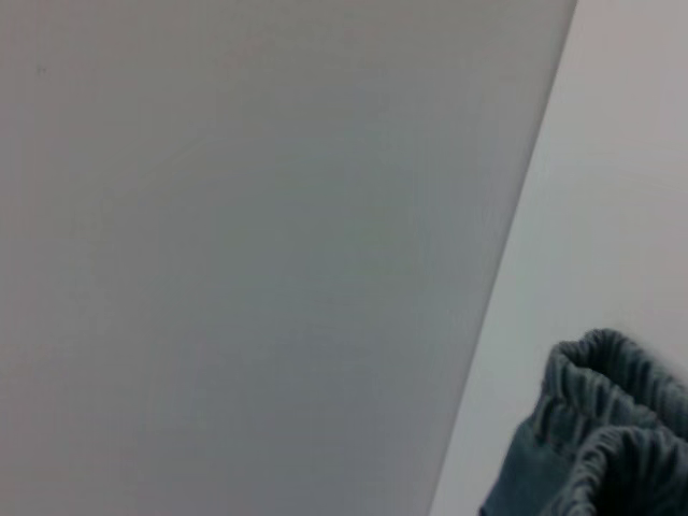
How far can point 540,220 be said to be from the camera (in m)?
0.388

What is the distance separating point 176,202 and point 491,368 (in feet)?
0.720

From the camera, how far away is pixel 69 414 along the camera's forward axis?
0.376 metres

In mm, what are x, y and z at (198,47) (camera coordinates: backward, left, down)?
(-332, 78, -107)

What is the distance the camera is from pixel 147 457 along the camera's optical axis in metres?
0.399

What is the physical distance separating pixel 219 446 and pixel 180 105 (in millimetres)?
209

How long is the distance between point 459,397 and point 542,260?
123mm

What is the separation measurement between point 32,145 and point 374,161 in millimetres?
180

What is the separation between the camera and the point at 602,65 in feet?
1.140

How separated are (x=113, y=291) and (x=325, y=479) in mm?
190

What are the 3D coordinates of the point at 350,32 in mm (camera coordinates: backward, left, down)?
(-353, 0, -122)

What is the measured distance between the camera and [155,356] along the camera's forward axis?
0.379 meters

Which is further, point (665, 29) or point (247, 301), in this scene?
point (247, 301)

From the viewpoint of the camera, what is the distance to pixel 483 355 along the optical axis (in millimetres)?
431

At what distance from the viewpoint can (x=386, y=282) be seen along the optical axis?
1.336 ft

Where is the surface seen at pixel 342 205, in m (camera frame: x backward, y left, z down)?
(-0.383, 0.005, -0.032)

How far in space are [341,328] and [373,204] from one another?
81 millimetres

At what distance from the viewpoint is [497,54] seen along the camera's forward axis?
1.242ft

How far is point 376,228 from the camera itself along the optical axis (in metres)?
0.394
